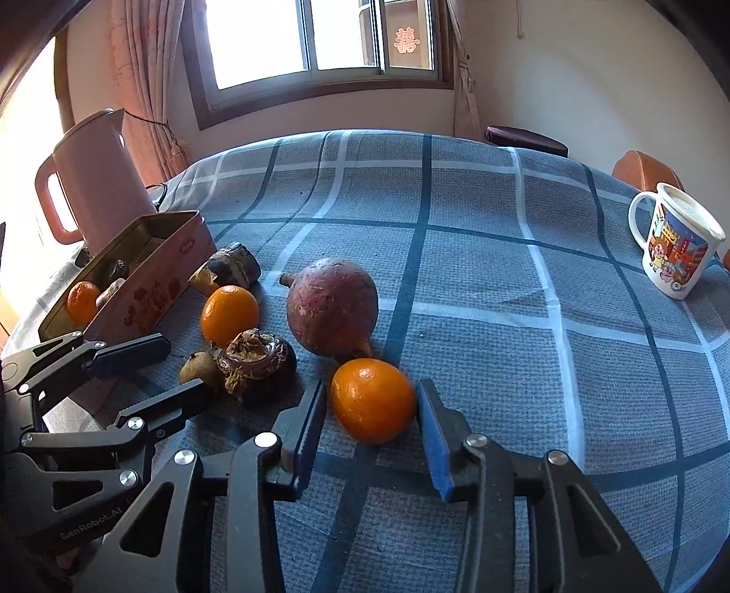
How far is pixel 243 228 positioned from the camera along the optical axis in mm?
276

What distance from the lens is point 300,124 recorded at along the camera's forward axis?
1.09 meters

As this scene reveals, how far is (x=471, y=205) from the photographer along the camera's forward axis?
267 mm

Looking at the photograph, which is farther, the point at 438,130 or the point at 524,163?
the point at 438,130

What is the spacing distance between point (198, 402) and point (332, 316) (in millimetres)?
81

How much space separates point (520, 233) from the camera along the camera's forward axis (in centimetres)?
23.3

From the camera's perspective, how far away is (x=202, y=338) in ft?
0.56

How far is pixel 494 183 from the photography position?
0.26m

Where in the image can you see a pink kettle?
(94, 182)

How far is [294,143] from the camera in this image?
1.072ft

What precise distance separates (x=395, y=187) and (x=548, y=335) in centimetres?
22.5

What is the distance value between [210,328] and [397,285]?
0.410 feet

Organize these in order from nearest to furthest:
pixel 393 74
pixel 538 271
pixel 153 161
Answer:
pixel 538 271, pixel 153 161, pixel 393 74

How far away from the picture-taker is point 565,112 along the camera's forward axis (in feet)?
4.28

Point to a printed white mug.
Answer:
[675,246]

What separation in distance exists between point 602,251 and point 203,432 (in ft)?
1.23

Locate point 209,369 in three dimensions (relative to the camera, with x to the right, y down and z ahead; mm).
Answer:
(-86, 30, 131)

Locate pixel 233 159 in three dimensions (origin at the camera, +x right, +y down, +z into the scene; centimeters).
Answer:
(-20.8, -23.9, 34.8)

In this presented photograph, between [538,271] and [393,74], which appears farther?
[393,74]
